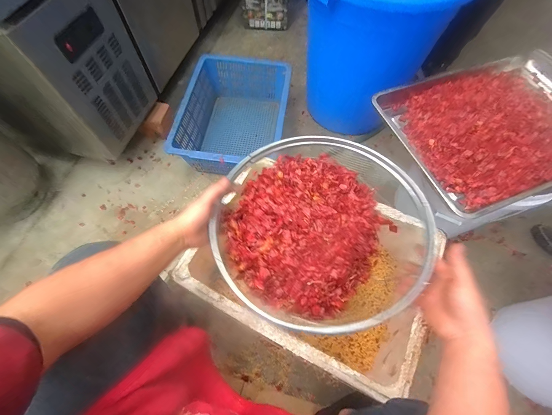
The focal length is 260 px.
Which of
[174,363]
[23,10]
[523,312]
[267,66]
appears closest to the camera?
[174,363]

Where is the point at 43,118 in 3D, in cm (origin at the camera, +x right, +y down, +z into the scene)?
(-84.8, -32.5, 95.0)

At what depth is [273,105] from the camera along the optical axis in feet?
4.12

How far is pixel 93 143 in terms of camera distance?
0.99 m

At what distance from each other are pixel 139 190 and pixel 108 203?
12.9 cm

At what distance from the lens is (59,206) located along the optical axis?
42.06 inches

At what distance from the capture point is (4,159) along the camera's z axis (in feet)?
2.72

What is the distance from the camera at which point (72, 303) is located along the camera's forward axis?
34.0 centimetres

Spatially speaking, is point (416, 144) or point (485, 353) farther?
point (416, 144)

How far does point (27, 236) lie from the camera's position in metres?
1.04

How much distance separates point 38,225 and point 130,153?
0.45 meters

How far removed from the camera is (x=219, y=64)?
1.16 m

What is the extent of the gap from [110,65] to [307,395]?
118.2 centimetres

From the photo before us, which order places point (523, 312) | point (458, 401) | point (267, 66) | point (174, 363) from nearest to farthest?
point (458, 401) → point (174, 363) → point (523, 312) → point (267, 66)

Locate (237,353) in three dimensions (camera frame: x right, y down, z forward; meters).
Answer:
(-0.119, 0.453, 0.810)

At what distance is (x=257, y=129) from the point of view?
1238 millimetres

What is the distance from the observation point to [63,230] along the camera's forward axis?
1063 mm

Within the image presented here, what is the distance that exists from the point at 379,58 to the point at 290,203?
0.71 meters

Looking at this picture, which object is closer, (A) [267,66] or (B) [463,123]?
(B) [463,123]

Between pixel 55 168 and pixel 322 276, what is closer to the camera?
pixel 322 276

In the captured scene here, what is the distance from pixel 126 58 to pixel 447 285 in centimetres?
110.6

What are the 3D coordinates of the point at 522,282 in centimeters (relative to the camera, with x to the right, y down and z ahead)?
(84.4, 25.5, 88.9)

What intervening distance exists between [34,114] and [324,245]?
1148 mm
